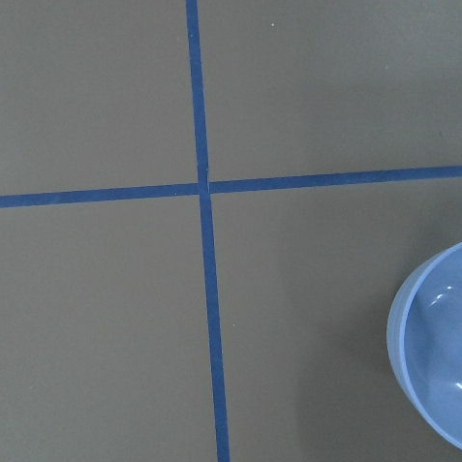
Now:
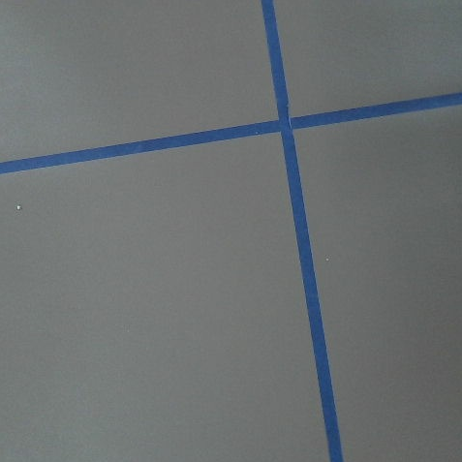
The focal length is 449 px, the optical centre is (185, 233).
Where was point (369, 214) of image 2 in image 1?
[277, 282]
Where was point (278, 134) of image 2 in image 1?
[196, 196]
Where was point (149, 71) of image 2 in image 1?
[72, 121]
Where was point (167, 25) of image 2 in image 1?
[93, 76]
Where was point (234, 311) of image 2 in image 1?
[141, 370]
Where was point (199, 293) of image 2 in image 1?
[107, 351]
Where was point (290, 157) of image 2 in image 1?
[206, 220]
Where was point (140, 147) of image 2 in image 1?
[58, 198]
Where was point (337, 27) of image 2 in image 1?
[260, 97]
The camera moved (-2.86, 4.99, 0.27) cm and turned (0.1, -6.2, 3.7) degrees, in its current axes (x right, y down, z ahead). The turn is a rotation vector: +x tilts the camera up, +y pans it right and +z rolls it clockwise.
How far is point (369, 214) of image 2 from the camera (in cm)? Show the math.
In image 1: (277, 282)
Lens distortion: small
With the camera's turn undone = (277, 282) rotated by (-0.1, 6.2, -3.7) degrees = (332, 276)
Parallax in y = 276 - 214 = 62 px
Pixels from centre = 276 - 233 = 43 px
Depth = (focal length * move down - pixels from centre * move ahead) / parallax = (449 * 4.99 - 43 * 0.27) / 62 = (2240.51 - 11.61) / 62 = 2228.9 / 62 = 36.0 cm
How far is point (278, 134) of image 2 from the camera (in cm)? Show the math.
In image 1: (196, 196)
Lens distortion: small
With the camera's turn undone = (196, 196) rotated by (-0.1, 6.2, -3.7) degrees = (242, 194)
Parallax in y = 194 - 134 = 60 px
Pixels from centre = 194 - 233 = -39 px
Depth = (focal length * move down - pixels from centre * move ahead) / parallax = (449 * 4.99 - (-39) * 0.27) / 60 = (2240.51 - (-10.53)) / 60 = 2251.04 / 60 = 37.5 cm
